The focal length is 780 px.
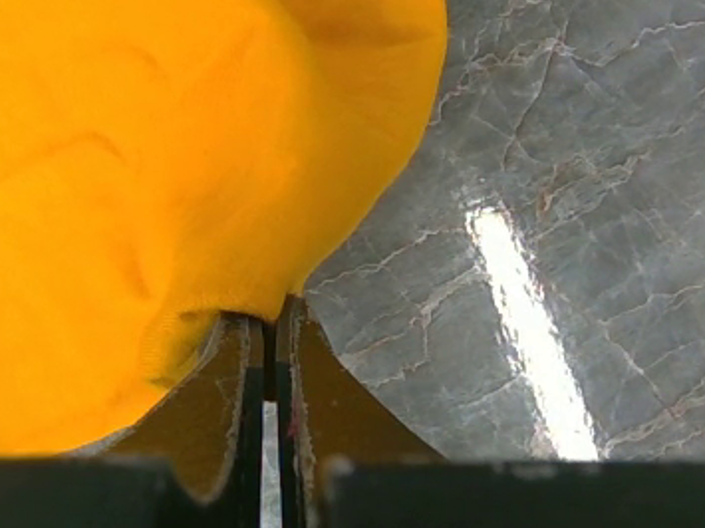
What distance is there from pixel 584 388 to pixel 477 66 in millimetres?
116

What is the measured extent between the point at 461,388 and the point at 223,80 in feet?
0.44

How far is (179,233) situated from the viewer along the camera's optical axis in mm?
272

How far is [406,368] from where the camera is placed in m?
0.28

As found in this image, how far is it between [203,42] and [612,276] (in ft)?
0.53

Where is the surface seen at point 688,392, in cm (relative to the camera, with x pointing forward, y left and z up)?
(27.3, -11.2, -4.2)

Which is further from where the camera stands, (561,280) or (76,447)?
(76,447)

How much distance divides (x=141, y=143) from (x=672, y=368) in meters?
0.20

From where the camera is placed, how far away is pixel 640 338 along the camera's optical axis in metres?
0.27

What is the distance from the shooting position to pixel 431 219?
0.898ft

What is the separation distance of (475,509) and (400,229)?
0.24 meters

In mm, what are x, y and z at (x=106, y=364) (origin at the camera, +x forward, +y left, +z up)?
(287, 92, -37)

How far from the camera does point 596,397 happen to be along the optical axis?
276 mm

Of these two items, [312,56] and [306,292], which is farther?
[306,292]

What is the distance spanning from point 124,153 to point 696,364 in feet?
0.69

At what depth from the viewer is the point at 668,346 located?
0.893 ft

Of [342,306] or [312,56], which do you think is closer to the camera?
[312,56]

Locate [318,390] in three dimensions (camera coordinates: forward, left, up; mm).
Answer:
(98, 4, -15)

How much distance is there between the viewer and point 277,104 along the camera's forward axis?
9.82 inches

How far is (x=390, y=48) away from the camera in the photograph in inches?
10.36

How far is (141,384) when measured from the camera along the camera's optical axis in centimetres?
28.6
